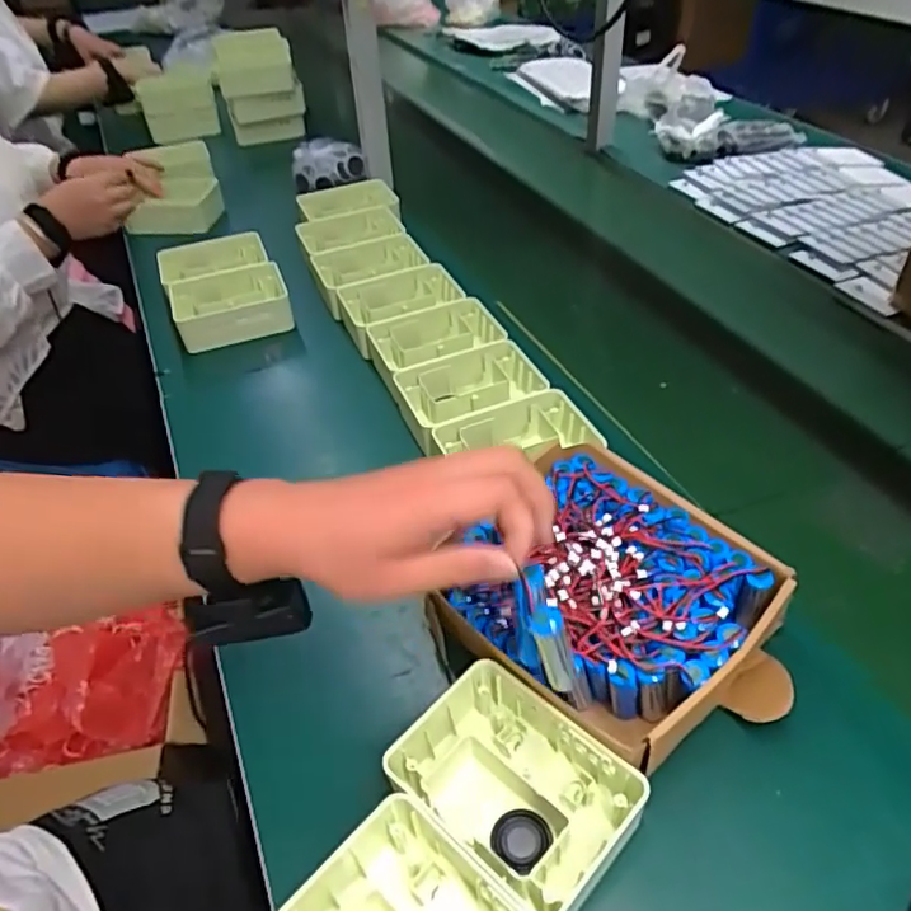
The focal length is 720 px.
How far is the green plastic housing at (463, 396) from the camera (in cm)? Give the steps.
Edge pixels: (404, 418), (522, 353)
True span ≈ 14.6 cm
Apparent span = √((522 − 404)² + (418 − 353)²) = 135 px
Depth = focal length × true span ÷ apparent span = 720 × 14.6 ÷ 135 = 77.9 cm
